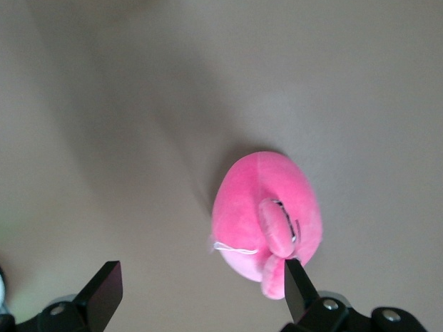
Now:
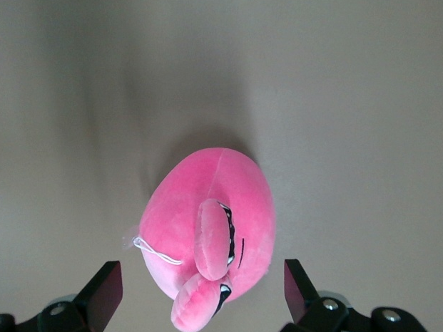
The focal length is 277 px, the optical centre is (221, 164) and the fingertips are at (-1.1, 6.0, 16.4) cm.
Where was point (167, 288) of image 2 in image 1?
[250, 273]
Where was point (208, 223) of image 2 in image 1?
[271, 217]
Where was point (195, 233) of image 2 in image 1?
[262, 227]
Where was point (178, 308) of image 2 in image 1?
[267, 283]
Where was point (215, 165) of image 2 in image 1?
[256, 170]
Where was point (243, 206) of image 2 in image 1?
[289, 195]
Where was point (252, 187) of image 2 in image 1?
[290, 178]
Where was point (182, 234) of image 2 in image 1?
[250, 230]
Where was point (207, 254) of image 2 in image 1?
[278, 240]
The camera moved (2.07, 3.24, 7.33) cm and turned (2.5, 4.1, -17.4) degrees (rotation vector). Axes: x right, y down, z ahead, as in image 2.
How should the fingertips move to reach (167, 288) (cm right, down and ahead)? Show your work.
In image 1: (250, 273)
Lens distortion: small
Corrected for the turn = (250, 273) rotated by (-2.5, -4.1, 17.4) degrees = (194, 288)
Parallax in x = 194 - 167 = 27 px
Pixels from centre = 194 - 221 = -27 px
Depth = (focal length * move right - pixels from centre * move ahead) / parallax = (277 * 2.07 - (-27) * 7.33) / 27 = (573.39 - (-197.91)) / 27 = 771.3 / 27 = 28.6 cm
Right of the camera = (x - centre x) * depth / focal length = (167 - 221) * 28.6 / 277 = -5.6 cm
Down from the camera = (y - centre y) * depth / focal length = (288 - 164) * 28.6 / 277 = 12.8 cm
From the fingertips = (right, down, depth) - fingertips = (-5.6, 12.8, 28.6) - (-1.1, 6.0, 16.4) = (-4.5, 6.8, 12.2) cm
Between the fingers? no
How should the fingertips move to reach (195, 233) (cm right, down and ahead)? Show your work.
In image 1: (262, 227)
Lens distortion: small
Corrected for the turn = (262, 227) rotated by (-2.5, -4.1, 17.4) degrees = (220, 246)
Parallax in x = 220 - 195 = 25 px
Pixels from centre = 220 - 221 = -1 px
Depth = (focal length * move right - pixels from centre * move ahead) / parallax = (277 * 2.07 - (-1) * 7.33) / 25 = (573.39 - (-7.33)) / 25 = 580.72 / 25 = 23.2 cm
Right of the camera = (x - centre x) * depth / focal length = (195 - 221) * 23.2 / 277 = -2.2 cm
Down from the camera = (y - centre y) * depth / focal length = (233 - 164) * 23.2 / 277 = 5.8 cm
From the fingertips = (right, down, depth) - fingertips = (-2.2, 5.8, 23.2) - (-1.1, 6.0, 16.4) = (-1.1, -0.2, 6.8) cm
Between the fingers? no
